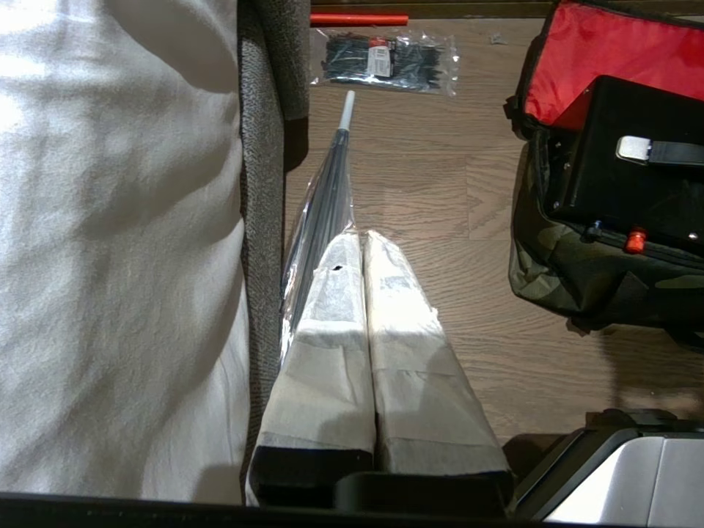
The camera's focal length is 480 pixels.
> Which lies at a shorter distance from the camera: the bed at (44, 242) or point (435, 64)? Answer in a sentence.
The bed at (44, 242) is nearer the lens.
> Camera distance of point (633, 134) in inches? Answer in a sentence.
I'd estimate 22.1 in.
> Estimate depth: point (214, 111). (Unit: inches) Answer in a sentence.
The camera is 10.8 in from point (214, 111).
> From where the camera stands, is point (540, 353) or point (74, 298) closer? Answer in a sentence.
That's point (74, 298).
